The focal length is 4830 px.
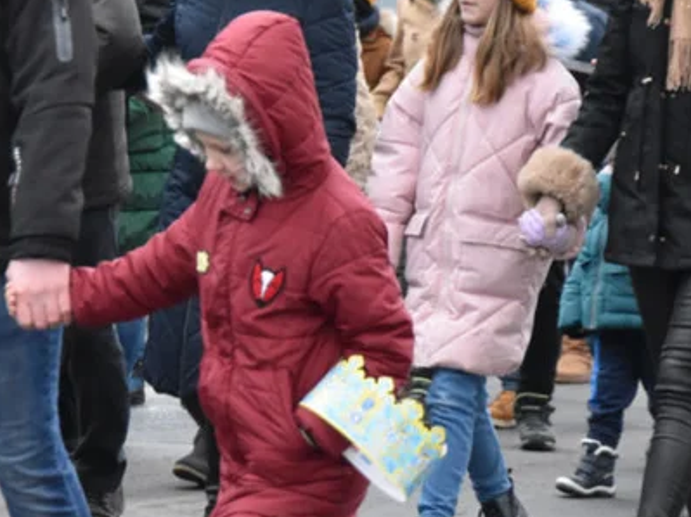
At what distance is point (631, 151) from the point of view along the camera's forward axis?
13356 mm

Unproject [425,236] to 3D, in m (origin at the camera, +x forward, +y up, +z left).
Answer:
(14.11, 0.07, -0.23)

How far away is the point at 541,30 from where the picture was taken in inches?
560

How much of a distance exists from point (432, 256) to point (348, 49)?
3.49 feet

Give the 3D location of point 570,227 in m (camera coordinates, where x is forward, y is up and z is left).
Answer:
(13.44, 0.09, -0.63)

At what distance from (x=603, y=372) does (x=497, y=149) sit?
3.71 meters

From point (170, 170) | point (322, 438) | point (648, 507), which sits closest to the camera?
point (322, 438)

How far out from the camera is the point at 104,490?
1478 cm

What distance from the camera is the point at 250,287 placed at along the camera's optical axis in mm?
9608

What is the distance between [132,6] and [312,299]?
4018mm

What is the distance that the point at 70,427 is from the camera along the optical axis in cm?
1550

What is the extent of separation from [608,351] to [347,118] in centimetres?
319

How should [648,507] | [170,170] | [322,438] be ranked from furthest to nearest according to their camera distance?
[170,170], [648,507], [322,438]

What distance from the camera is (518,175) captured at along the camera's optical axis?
13.8m

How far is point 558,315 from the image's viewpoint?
19.3m

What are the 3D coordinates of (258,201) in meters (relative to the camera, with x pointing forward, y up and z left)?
(9.71, 0.11, 0.17)

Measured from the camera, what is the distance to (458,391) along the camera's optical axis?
535 inches

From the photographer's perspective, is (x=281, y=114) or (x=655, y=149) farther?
(x=655, y=149)

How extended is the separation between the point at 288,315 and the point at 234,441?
27 centimetres

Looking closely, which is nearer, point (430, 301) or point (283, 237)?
point (283, 237)

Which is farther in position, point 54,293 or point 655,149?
point 655,149

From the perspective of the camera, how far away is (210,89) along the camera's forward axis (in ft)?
31.1

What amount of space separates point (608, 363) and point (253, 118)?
8.23 metres
